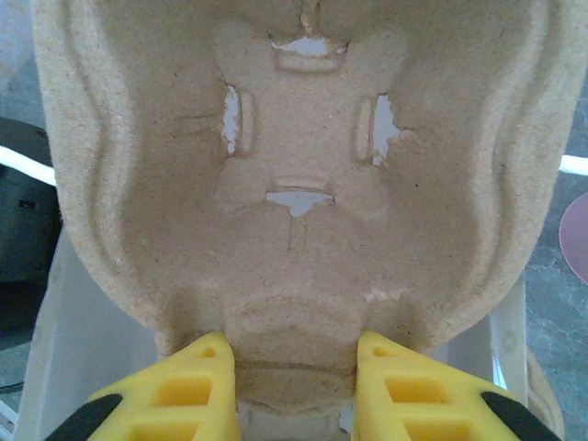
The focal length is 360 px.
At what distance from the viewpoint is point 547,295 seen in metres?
0.336

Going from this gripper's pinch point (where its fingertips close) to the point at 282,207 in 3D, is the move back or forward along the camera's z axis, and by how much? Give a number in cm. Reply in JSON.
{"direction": "forward", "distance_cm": 1.8}

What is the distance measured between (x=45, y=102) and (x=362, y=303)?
7.9 centimetres

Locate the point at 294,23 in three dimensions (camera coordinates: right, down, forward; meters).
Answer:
(-0.001, -0.051, 0.094)

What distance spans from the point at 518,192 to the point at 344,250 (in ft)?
0.143

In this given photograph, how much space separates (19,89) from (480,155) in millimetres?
539

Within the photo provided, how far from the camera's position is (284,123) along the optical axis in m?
0.110

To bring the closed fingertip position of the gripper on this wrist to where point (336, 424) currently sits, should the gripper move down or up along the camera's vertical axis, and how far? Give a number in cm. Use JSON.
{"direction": "down", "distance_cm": 1.9}

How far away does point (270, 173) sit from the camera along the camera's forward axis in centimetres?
11.4

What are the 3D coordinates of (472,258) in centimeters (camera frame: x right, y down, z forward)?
(4.0, 0.9, 8.1)

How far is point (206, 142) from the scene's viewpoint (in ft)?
0.327

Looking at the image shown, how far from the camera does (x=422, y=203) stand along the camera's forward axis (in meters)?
0.096

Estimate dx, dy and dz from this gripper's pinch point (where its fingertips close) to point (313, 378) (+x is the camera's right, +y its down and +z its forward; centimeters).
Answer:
(0.4, 0.5, -0.5)

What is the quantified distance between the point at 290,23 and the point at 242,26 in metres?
0.013

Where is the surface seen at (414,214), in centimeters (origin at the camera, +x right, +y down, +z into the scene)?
(3.2, -0.1, 9.9)

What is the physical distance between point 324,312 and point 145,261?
0.145ft

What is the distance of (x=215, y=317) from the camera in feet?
0.297

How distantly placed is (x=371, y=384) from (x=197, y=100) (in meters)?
0.077

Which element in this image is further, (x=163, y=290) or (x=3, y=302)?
(x=3, y=302)

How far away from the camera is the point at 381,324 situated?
91 millimetres

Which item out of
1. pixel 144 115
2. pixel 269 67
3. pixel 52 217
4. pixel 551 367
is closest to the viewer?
pixel 144 115

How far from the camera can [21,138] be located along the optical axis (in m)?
0.160

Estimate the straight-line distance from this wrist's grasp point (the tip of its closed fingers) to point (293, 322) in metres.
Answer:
0.014

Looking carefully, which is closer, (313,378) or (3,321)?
(313,378)

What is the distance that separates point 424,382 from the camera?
0.231 feet

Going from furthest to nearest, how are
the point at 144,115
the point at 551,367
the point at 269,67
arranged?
the point at 551,367, the point at 269,67, the point at 144,115

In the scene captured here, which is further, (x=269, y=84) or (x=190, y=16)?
(x=269, y=84)
